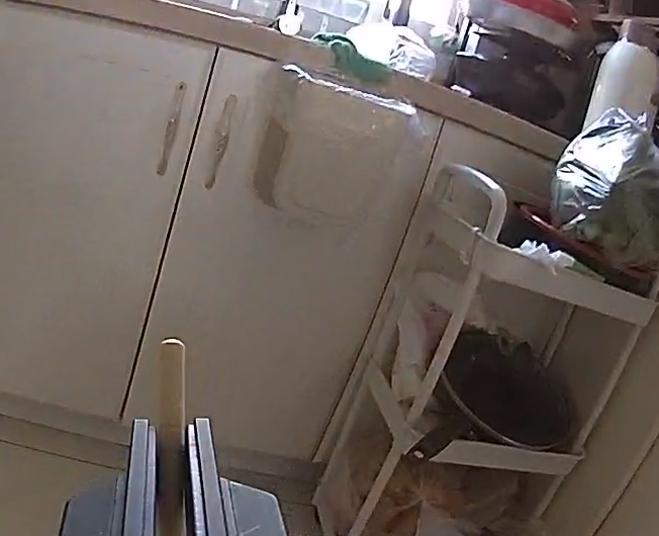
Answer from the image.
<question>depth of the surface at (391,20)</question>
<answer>53.1 inches</answer>
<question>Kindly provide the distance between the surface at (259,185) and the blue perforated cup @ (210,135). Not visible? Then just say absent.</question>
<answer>absent</answer>
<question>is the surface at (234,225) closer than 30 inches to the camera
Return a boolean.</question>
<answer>false</answer>
